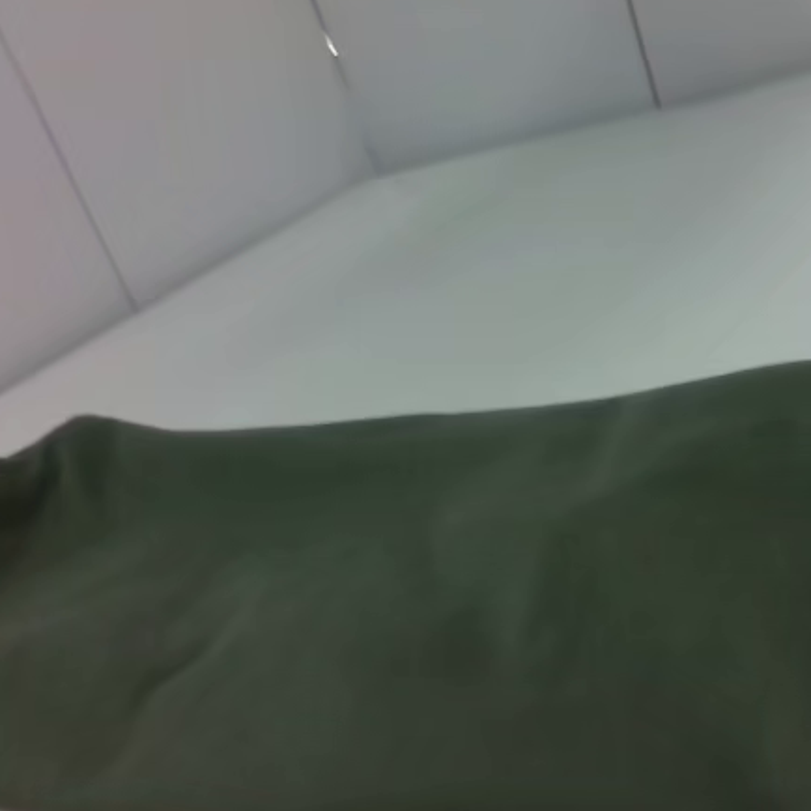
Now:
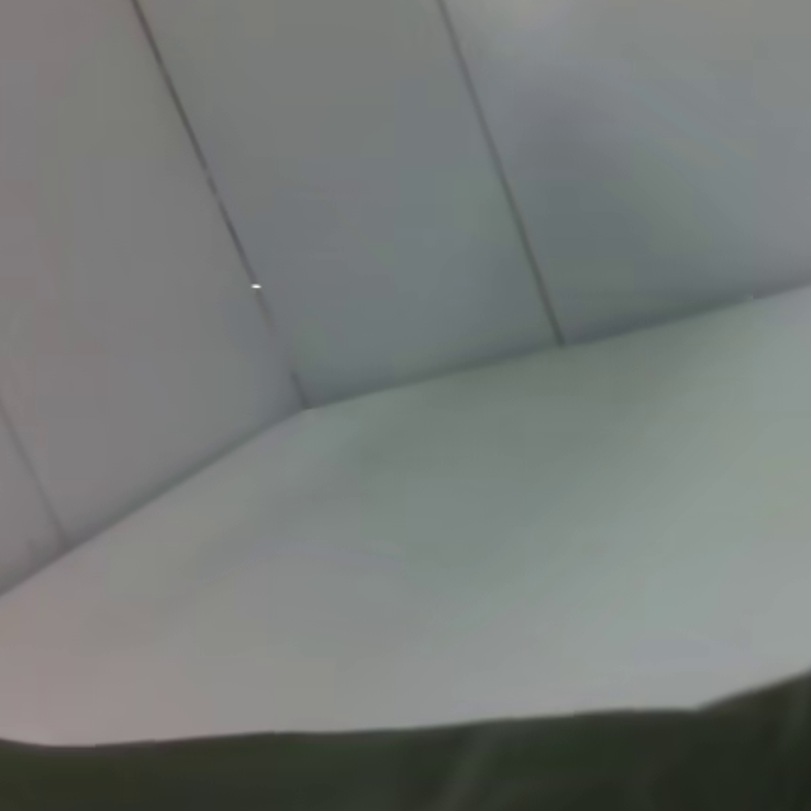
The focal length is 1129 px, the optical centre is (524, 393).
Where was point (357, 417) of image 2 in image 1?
[434, 185]
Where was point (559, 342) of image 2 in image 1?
[656, 104]
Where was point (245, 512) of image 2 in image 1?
[316, 280]
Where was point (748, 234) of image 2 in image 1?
out of view
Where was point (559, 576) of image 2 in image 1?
[657, 351]
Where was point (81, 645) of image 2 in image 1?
[148, 407]
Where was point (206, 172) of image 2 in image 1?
out of view
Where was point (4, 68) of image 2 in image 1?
out of view
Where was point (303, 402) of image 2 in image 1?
[377, 170]
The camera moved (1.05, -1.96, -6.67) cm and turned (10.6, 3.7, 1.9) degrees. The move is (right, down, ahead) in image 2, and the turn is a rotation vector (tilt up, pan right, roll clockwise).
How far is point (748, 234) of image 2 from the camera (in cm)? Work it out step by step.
Match in image 1: out of view, so can't triangulate
Depth by eye ≈ 108.9 cm
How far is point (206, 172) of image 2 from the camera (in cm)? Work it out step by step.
Match in image 1: out of view, so can't triangulate
Depth by eye ≈ 134.5 cm
